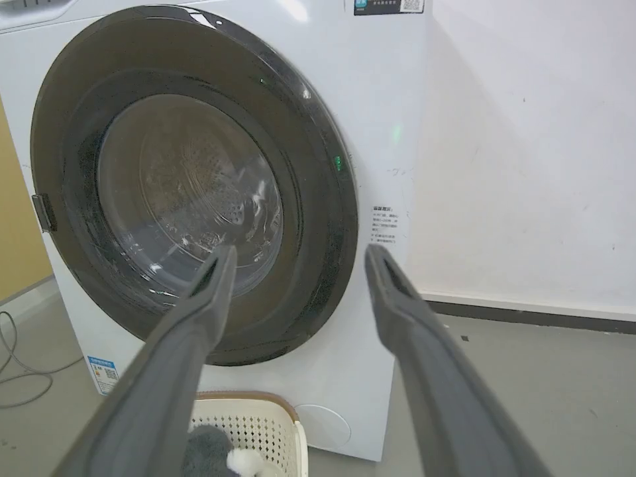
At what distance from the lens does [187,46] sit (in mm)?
332

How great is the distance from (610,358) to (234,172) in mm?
1017

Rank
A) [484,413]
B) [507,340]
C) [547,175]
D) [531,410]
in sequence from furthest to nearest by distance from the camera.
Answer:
[507,340] → [547,175] → [531,410] → [484,413]

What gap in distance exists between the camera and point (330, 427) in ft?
1.833

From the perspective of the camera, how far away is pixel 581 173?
2.561 ft

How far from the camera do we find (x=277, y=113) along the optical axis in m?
0.345

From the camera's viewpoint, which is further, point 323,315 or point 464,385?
point 323,315

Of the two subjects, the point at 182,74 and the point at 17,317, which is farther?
the point at 17,317

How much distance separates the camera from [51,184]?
0.448 metres

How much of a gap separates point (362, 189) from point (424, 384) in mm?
331

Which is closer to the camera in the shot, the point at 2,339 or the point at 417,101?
the point at 417,101

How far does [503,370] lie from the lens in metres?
0.809

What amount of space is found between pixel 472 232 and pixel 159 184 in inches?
29.87

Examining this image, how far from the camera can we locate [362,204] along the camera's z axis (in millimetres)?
395

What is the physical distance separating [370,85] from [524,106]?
58.5 cm

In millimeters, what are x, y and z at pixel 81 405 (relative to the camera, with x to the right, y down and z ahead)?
(-537, 380, 689)

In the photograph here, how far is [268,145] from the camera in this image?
0.369 metres

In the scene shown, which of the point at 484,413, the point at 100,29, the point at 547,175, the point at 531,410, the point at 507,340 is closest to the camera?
the point at 484,413

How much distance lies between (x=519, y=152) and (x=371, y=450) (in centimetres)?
71.9

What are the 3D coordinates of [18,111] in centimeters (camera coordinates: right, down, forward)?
(-45.1, -19.2, 44.2)

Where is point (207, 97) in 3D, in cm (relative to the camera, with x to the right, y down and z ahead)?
(-12.8, -16.4, 36.5)

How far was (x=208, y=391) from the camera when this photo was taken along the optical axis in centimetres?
57.5

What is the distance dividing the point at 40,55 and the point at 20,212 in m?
0.815
